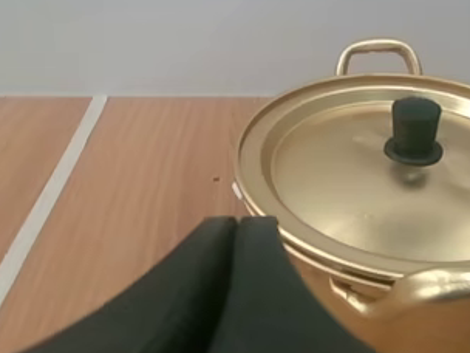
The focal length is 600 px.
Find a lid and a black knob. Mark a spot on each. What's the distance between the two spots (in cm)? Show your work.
Lid: pixel (388, 177), depth ≈ 27.8 cm
Black knob: pixel (413, 146), depth ≈ 28.3 cm
Offset in the image plane ≈ 1.9 cm
Depth offset = 28.3 - 27.8 = 0.5 cm
Straight-line distance = √(offset in the image plane² + depth offset²) = √(1.9² + 0.5²) = 2.0 cm
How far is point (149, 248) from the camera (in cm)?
34.1
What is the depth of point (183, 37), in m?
0.48
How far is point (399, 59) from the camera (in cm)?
49.0
